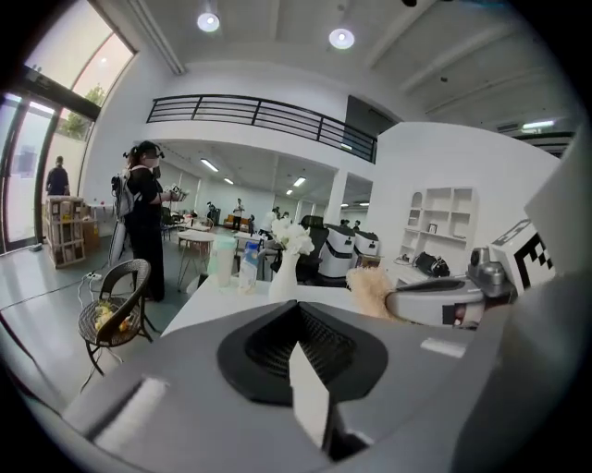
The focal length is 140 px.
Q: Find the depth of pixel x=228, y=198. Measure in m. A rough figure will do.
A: Around 5.7 m
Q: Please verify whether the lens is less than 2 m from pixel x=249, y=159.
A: Nope
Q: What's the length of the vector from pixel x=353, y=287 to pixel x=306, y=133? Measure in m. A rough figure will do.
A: Around 3.8 m
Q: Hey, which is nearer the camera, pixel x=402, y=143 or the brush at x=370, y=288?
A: The brush at x=370, y=288
